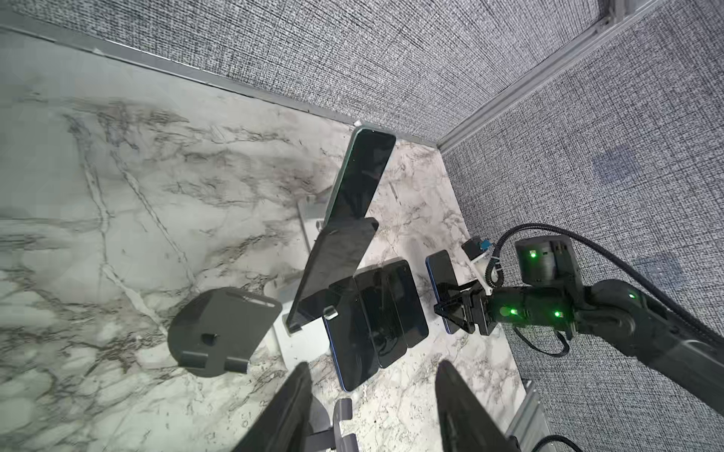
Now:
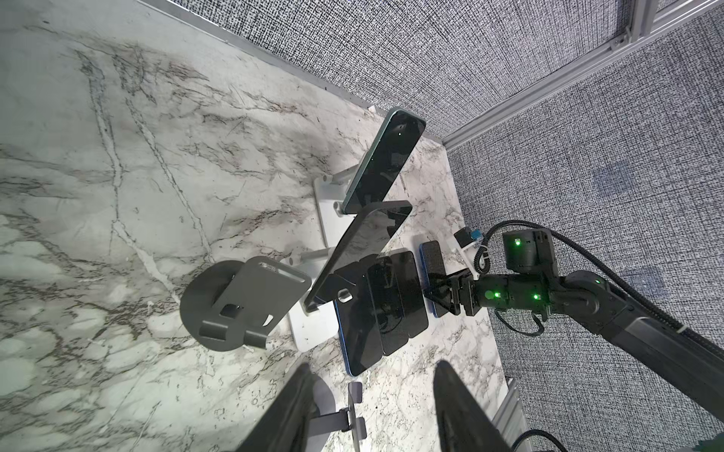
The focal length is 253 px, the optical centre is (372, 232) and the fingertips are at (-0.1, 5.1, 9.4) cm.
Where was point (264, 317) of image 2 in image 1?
[244, 343]
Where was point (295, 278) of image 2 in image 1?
[265, 304]
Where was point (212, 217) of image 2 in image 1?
[196, 249]
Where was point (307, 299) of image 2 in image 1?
[288, 321]
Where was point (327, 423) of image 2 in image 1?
[319, 440]
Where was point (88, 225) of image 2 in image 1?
[78, 271]
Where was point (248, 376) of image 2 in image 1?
[237, 399]
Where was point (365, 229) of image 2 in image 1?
[325, 252]
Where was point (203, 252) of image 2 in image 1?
[188, 284]
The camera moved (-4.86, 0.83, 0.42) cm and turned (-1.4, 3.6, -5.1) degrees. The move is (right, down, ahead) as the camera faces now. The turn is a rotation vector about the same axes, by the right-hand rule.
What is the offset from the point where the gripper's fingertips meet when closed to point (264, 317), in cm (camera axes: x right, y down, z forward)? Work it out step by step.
Match in image 1: (244, 343)
Lens distortion: small
Without the rotation = (244, 343) rotated by (1.4, -3.6, 5.1) degrees = (215, 327)
Disparity in x = 215 - 264 = -49 px
Pixels from centre = 215 - 372 = -157 px
Depth = (focal length * move right - pixels from centre * move ahead) / disparity = (253 * (-4.86) - (-157) * 0.42) / (-49) = (-1229.58 - (-65.94)) / (-49) = -1163.64 / (-49) = 23.7 cm
Right of the camera: about -10.1 cm
Down from the camera: about 7.5 cm
From the fingertips = (right, down, depth) - fingertips = (-10.1, 7.5, 23.7) - (-0.1, 5.1, 9.4) = (-10.0, 2.4, 14.3) cm
Between the fingers? no
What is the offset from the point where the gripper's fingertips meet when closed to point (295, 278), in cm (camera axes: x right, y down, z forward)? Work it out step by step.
Match in image 1: (265, 304)
Lens distortion: small
Without the rotation = (265, 304) rotated by (1.4, -3.6, 5.1) degrees = (241, 289)
Disparity in x = 241 - 295 = -54 px
Pixels from centre = 241 - 372 = -131 px
Depth = (focal length * move right - pixels from centre * move ahead) / disparity = (253 * (-4.86) - (-131) * 0.42) / (-54) = (-1229.58 - (-55.02)) / (-54) = -1174.56 / (-54) = 21.8 cm
Right of the camera: about -6.7 cm
Down from the camera: about 3.8 cm
From the fingertips = (right, down, depth) - fingertips = (-6.7, 3.8, 21.8) - (-0.1, 5.1, 9.4) = (-6.6, -1.3, 12.4) cm
Between the fingers? no
